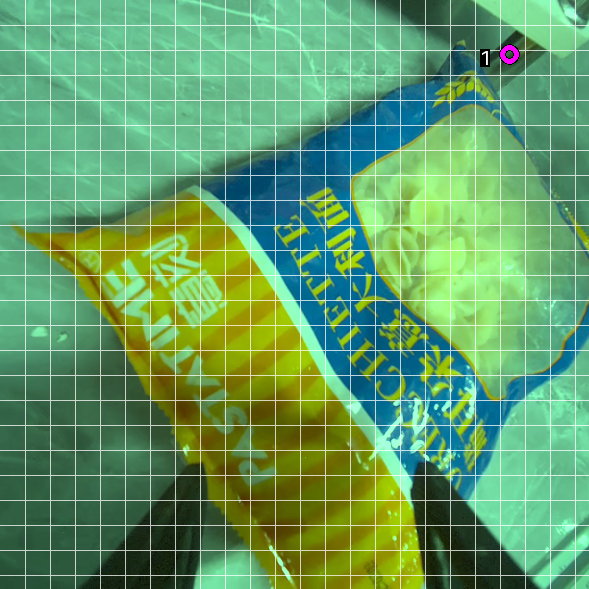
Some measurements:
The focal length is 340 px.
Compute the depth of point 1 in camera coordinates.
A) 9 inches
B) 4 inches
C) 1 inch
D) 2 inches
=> A)
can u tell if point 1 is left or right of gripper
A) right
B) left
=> A)
